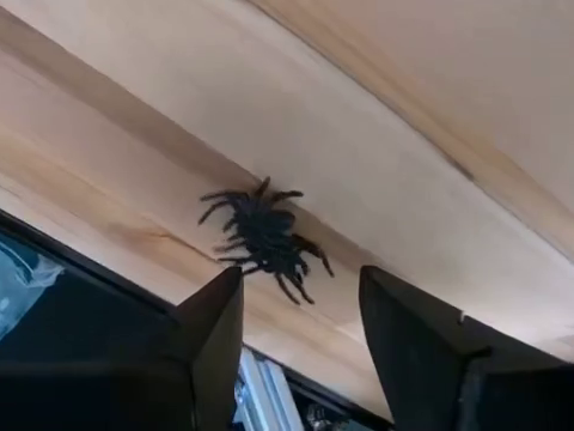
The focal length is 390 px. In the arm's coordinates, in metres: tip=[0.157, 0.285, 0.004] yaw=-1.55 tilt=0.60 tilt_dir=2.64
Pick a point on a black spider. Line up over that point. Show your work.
Black spider: at (263, 234)
Spot straight below the gripper: (316, 257)
Error right in the picture ≈ -0.016 m
Error up in the picture ≈ 0.006 m
Picture right, in the arm's axes = (cos(yaw), sin(yaw)) = (cos(-1.55), sin(-1.55)) = (0.021, -1.000)
Picture up, in the arm's axes = (-sin(yaw), cos(yaw)) = (1.000, 0.021)
Move = error right × picture right + error up × picture up = -0.016 × (0.021, -1.000) + 0.006 × (1.000, 0.021) = (0.006, 0.016) m
Target = tip + move = (0.157, 0.285) + (0.006, 0.016) = (0.163, 0.301) m
Length of the move = √(0.006² + 0.016²) = 0.017 m
Lined up already (within 0.02 m)? 0.017 < 0.02, so yes
